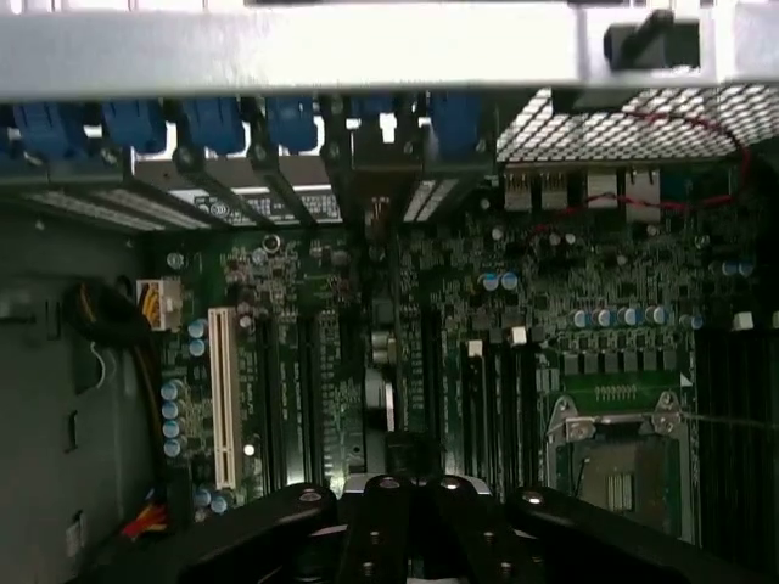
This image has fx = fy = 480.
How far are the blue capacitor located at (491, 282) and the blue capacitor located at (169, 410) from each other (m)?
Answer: 0.168 metres
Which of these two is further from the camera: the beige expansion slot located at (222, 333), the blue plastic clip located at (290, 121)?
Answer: the beige expansion slot
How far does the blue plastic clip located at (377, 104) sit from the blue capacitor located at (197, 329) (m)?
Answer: 0.154 metres
